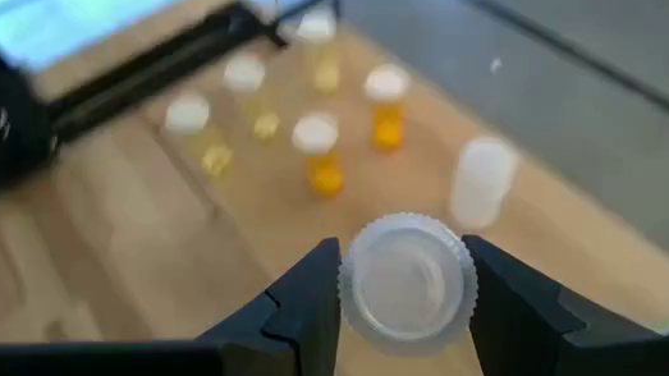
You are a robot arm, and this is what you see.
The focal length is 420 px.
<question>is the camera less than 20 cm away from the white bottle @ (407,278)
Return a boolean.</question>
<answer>True</answer>
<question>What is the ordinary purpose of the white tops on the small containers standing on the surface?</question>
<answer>They are normally used to close the containers and keep their contents inside.</answer>
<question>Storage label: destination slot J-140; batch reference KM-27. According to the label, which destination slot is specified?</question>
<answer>Slot J-140.</answer>
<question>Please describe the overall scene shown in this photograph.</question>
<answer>A gripper with dark jaws holds an object with a round, ridged, whitish top above a wooden surface. Behind it, several small containers with white tops stand out of focus, some orange and some pale yellow, along with a plain white one. A black piece of equipment extends in from the upper left, and a grey area is visible at the upper right.</answer>
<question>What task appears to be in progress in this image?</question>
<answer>The gripper appears to be picking up or moving a small capped container.</answer>
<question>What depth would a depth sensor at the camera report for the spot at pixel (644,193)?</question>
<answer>133.4 cm</answer>
